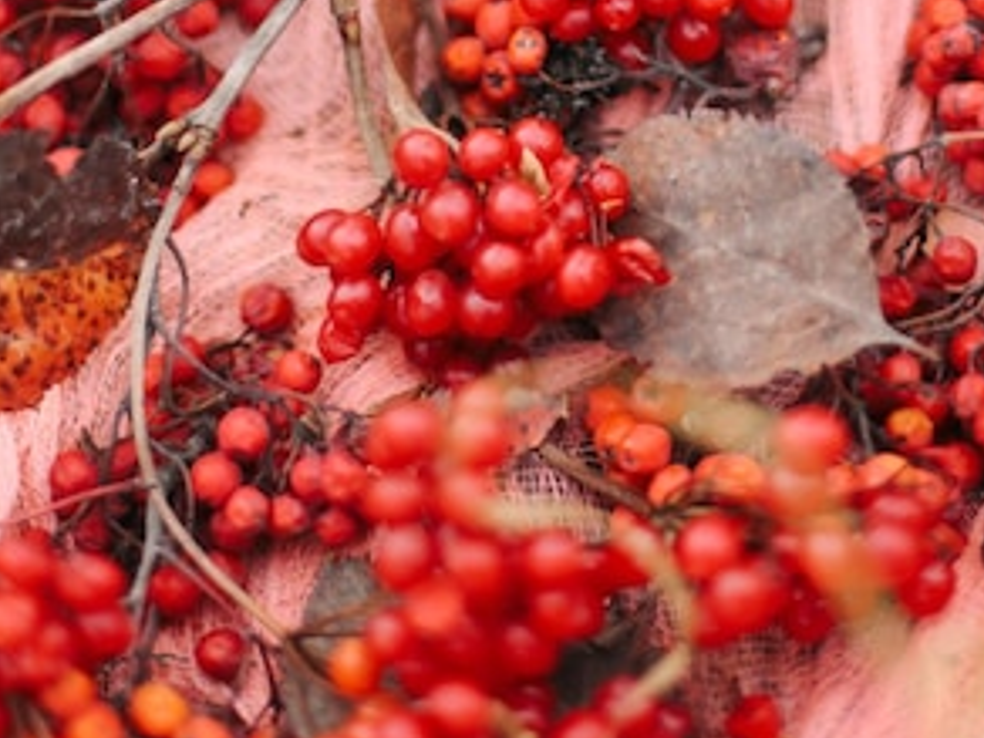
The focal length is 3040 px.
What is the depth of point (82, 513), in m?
0.467
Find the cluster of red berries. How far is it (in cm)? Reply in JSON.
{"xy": [486, 685], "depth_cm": 42.8}
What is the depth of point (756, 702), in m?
0.448
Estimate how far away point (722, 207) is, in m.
0.468
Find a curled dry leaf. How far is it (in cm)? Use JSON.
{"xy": [743, 254], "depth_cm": 46.4}
